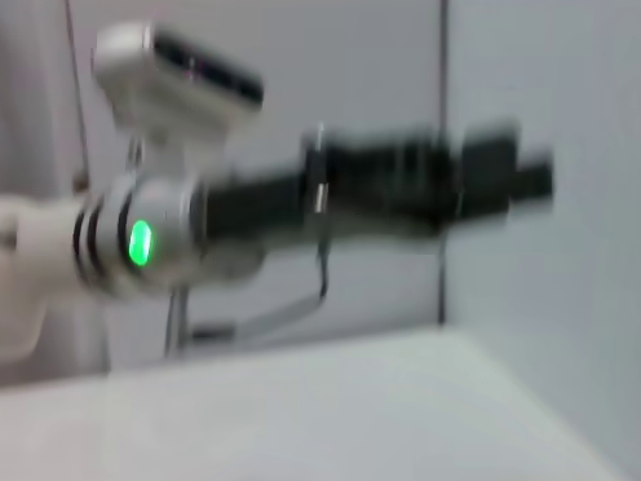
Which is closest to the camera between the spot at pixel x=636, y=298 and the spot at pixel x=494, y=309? the spot at pixel x=636, y=298
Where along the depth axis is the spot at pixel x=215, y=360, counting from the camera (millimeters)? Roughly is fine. 895 millimetres
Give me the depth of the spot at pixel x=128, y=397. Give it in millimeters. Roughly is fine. 811 millimetres
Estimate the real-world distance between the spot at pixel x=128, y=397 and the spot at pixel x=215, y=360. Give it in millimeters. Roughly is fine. 116 millimetres
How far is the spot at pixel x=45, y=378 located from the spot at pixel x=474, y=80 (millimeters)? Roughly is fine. 557 millimetres
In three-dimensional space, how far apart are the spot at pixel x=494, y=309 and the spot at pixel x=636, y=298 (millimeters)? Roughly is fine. 247 millimetres
